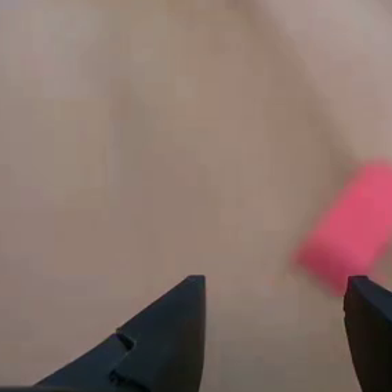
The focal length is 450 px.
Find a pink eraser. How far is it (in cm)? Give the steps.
Position in the image: (358, 224)
Edges: (334, 203), (387, 246)
Size in the image = sqrt((387 - 334)^2 + (246 - 203)^2) = 68 px
Actual size: about 2.1 cm
Depth = focal length * actual size / size in the image = 450 * 2.1 / 68 = 13.9 cm
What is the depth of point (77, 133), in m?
0.146
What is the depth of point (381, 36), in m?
0.210
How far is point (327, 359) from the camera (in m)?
0.119
